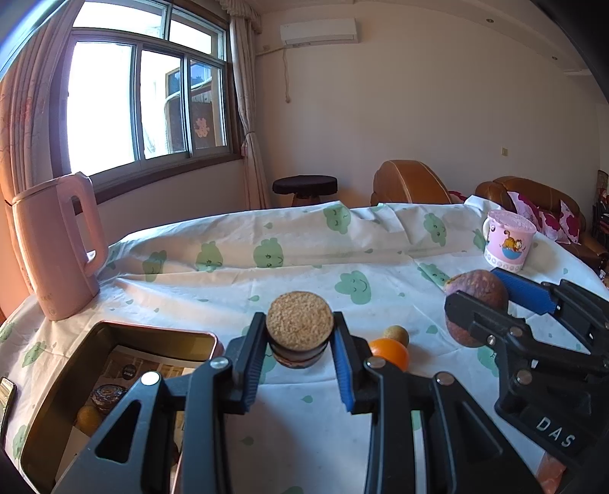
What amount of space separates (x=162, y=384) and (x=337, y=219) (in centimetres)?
34.1

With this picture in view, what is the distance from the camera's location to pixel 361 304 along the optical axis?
255 millimetres

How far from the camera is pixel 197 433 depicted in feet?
0.147

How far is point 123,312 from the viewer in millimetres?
247

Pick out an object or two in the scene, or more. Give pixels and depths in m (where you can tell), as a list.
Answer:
- pink cartoon cup [508,241]
- stool [305,188]: 1.937 m
- dark jar [109,393]
- cork lid [299,326]: 0.103 m
- small tan fruit [397,334]: 0.181 m
- open metal tin [61,403]

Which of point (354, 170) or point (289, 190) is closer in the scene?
point (289, 190)

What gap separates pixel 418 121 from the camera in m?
1.841

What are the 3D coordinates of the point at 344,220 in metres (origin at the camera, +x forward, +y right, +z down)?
(0.365, 0.075, -0.064)

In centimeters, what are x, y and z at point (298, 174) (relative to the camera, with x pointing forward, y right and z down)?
(240.4, 0.7, -92.2)

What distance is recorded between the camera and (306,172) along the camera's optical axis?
2.374m

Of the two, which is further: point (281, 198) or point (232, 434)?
point (281, 198)

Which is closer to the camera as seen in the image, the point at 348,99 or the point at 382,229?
the point at 382,229

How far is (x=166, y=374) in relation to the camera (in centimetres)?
17.2

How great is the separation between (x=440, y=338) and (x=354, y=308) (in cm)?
10.2

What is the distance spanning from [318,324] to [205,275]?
0.822ft

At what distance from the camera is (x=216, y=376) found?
0.228 ft

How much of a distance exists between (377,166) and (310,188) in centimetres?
83.9

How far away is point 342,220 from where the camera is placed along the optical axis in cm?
36.6
